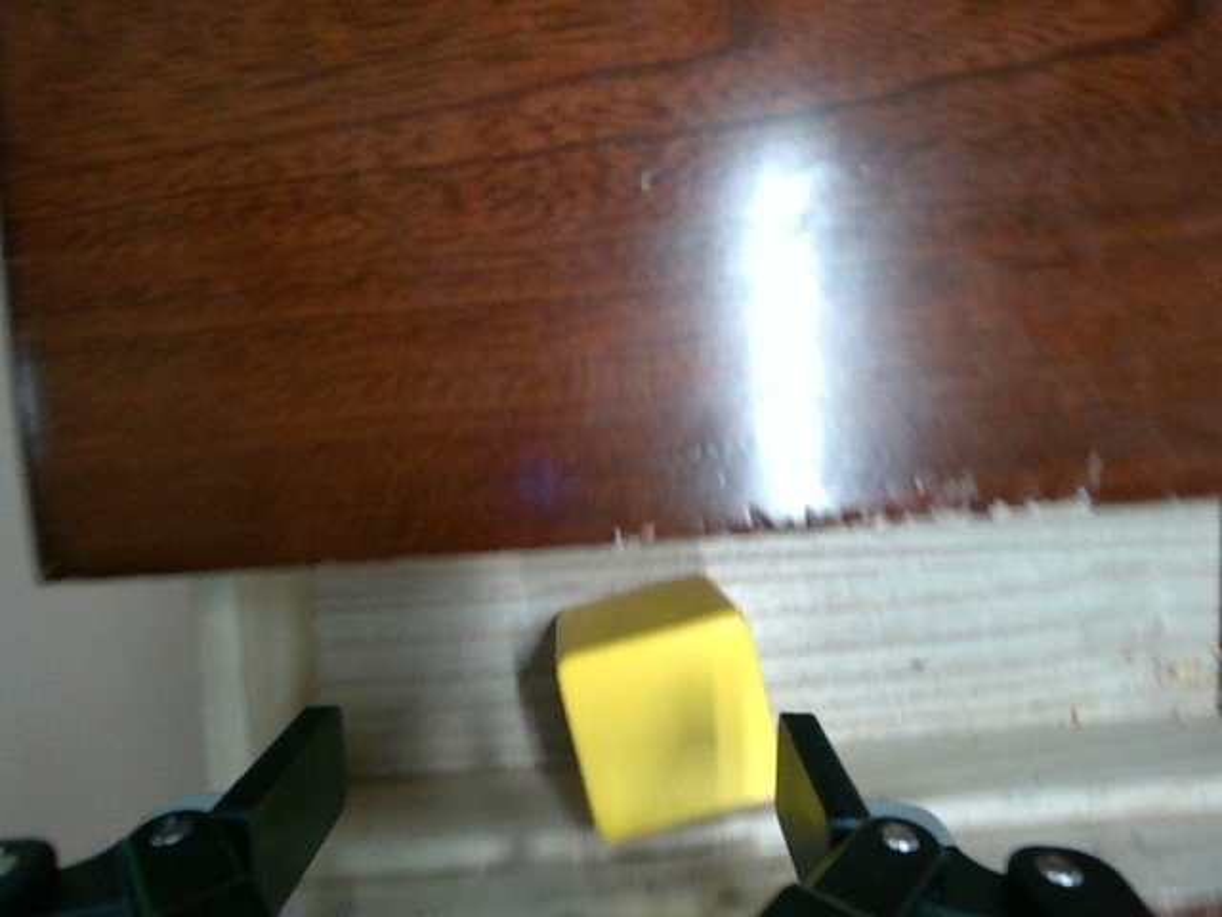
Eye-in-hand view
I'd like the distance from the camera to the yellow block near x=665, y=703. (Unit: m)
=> 0.181
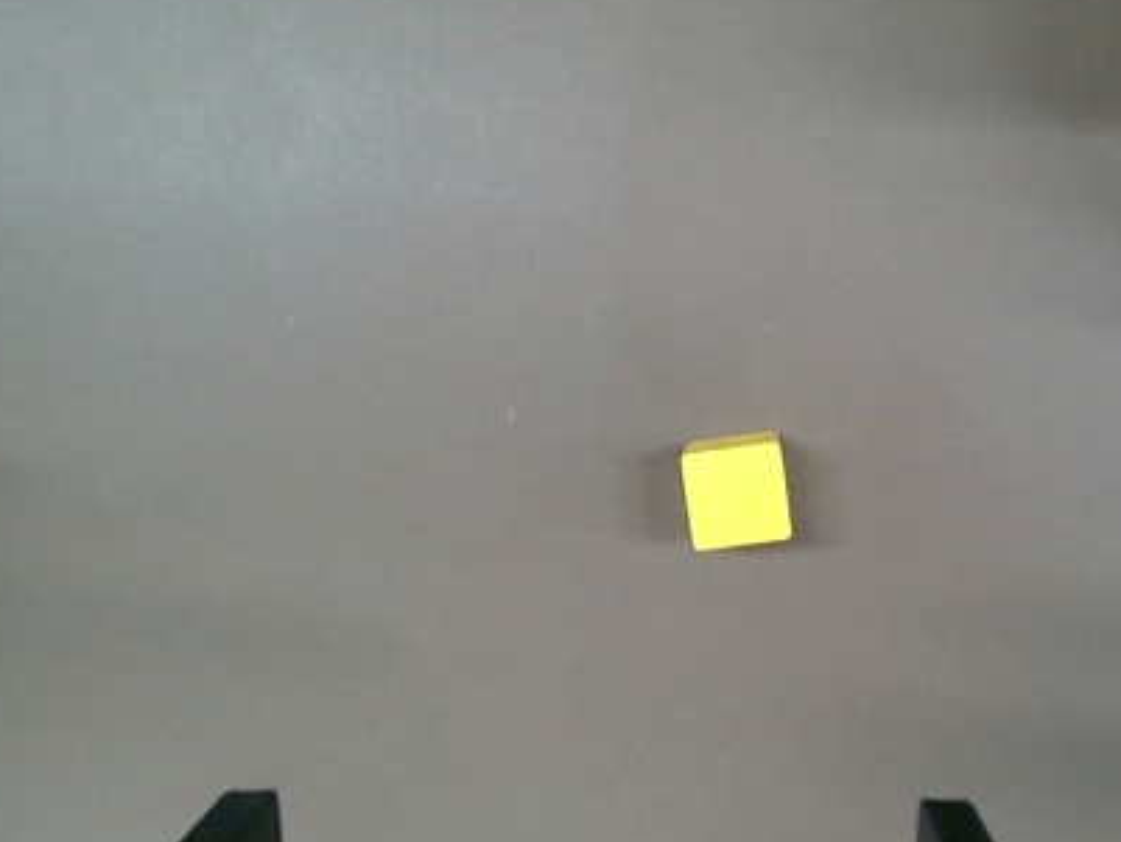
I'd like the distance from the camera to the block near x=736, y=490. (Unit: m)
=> 0.535
